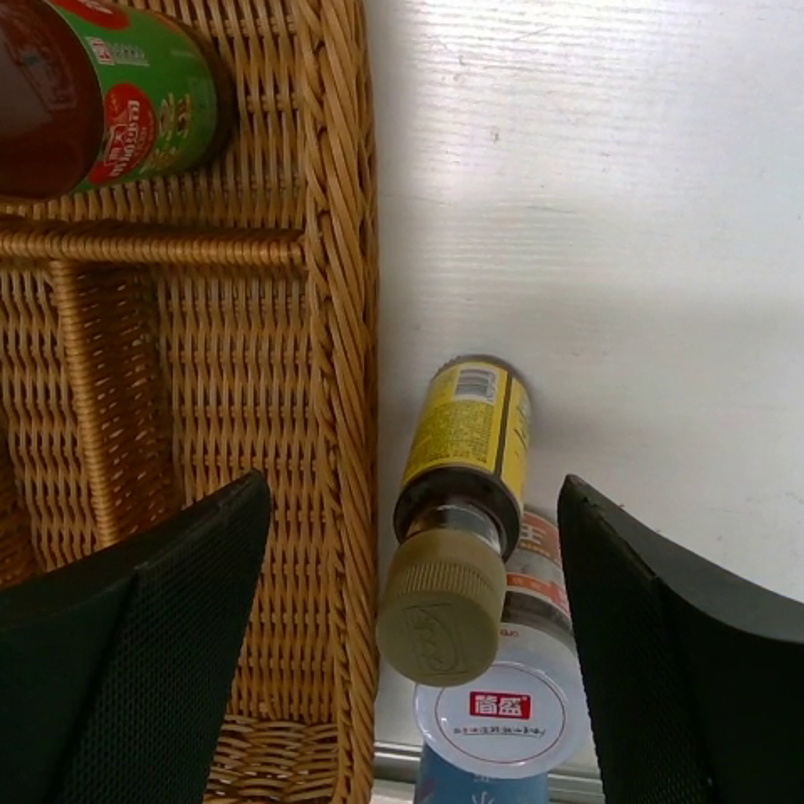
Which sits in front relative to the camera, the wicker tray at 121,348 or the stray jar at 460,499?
the stray jar
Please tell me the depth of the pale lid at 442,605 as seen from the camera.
~14 cm
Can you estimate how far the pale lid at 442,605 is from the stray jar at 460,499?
~4 cm
